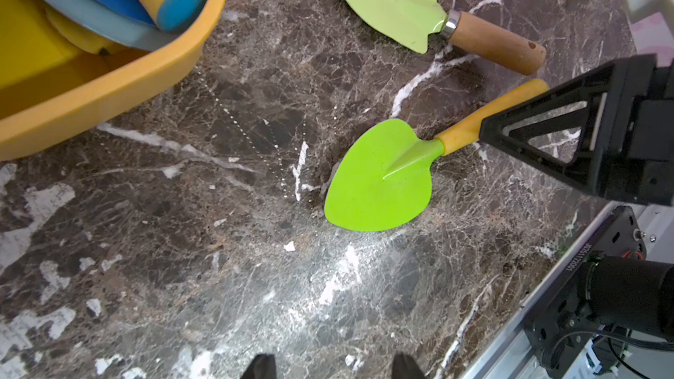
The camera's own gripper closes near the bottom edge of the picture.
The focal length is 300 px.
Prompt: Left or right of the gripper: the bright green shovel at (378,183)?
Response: Right.

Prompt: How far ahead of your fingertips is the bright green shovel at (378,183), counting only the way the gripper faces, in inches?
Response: 5.4 inches.

